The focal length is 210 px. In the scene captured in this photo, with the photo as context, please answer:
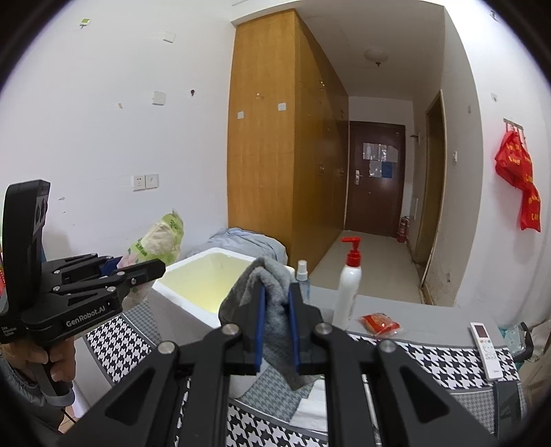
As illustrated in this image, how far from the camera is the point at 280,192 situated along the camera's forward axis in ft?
4.903

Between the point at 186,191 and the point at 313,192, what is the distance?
1.120 m

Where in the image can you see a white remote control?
[486,344]

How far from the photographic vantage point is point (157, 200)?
44.41 inches

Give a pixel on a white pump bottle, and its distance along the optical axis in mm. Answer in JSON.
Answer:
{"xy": [350, 289], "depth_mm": 359}

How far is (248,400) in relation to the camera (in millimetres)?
241

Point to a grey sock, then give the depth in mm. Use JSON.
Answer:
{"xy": [272, 306], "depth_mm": 113}

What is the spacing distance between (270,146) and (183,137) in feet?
2.029

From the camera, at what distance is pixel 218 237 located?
5.388ft

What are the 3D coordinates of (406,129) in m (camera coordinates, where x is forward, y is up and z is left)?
(2.833, 1.817, -2.271)

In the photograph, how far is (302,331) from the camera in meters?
0.077

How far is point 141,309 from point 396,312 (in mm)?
629

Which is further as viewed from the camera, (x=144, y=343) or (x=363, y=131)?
(x=363, y=131)

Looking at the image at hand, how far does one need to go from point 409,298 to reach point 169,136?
237.2 centimetres

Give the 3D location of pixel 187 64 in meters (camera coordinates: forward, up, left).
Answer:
(1.010, 1.176, 0.612)

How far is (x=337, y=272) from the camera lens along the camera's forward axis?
2.243m

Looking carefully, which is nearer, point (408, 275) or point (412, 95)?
point (408, 275)

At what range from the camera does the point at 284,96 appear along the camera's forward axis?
1.276 m

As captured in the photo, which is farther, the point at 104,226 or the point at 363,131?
the point at 363,131

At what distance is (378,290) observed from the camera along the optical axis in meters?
1.838

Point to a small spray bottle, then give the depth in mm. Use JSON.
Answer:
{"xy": [303, 275], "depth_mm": 436}

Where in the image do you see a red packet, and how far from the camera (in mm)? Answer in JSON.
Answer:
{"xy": [379, 323], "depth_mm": 374}
